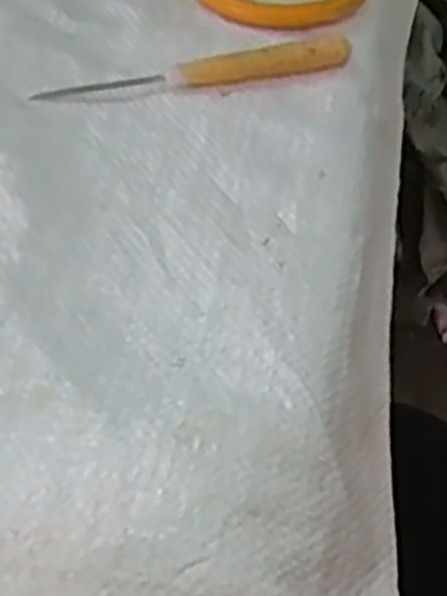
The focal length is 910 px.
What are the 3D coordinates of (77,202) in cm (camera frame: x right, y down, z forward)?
(-5.7, -3.7, 36.4)

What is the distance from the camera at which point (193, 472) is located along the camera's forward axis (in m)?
0.283

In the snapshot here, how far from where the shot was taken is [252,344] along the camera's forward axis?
31.8 centimetres

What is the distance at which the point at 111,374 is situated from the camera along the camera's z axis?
311mm

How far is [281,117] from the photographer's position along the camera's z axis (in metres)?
0.389

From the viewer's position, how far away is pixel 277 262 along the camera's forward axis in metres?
0.341

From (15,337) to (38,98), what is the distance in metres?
0.123

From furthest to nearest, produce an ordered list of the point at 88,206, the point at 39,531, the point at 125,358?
the point at 88,206
the point at 125,358
the point at 39,531

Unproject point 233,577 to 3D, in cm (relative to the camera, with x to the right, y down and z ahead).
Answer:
(0.3, 8.4, 26.5)

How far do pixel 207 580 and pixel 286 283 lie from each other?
0.116 metres

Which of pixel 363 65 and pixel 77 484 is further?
pixel 363 65

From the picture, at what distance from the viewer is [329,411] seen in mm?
308

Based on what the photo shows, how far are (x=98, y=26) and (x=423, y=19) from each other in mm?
493

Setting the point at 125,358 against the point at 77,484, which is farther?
the point at 125,358

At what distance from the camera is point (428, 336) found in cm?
114.4

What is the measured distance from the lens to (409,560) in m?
0.527

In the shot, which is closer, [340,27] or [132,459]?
[132,459]

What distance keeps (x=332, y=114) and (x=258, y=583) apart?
207mm

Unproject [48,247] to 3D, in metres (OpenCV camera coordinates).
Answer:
(-0.065, -0.019, 0.348)

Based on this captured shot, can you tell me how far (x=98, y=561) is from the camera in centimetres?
27.3

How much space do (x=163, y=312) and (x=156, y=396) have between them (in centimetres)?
3.7

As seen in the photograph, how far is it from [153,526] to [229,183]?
150 mm

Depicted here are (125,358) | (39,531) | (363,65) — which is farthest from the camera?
(363,65)
